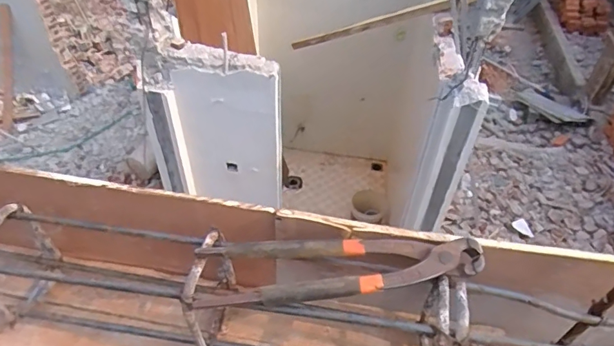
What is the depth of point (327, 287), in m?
0.334
